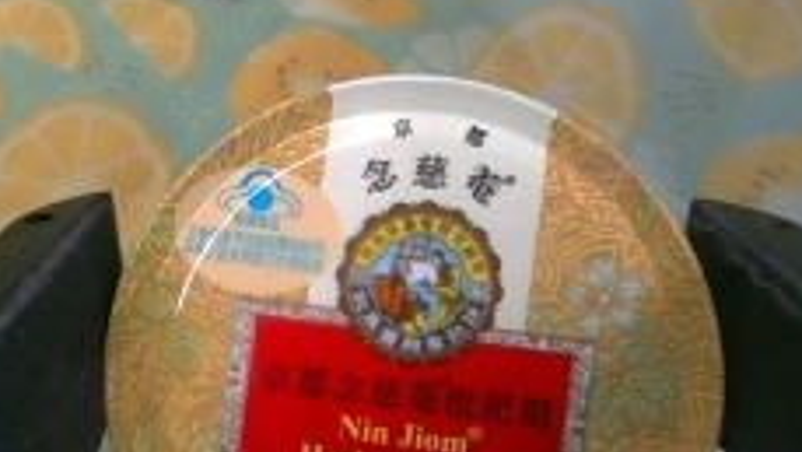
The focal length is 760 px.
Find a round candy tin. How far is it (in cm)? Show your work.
Location: (415, 369)
Edges: (110, 383), (719, 383)
Size in pixels = 719 - 110 = 609 px
Real size ~ 6.3 cm
Distance = focal length * real size / size in pixels = 760 * 6.3 / 609 = 7.9 cm
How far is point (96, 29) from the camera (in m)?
0.212
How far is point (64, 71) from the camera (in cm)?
20.5
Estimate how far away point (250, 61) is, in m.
0.212
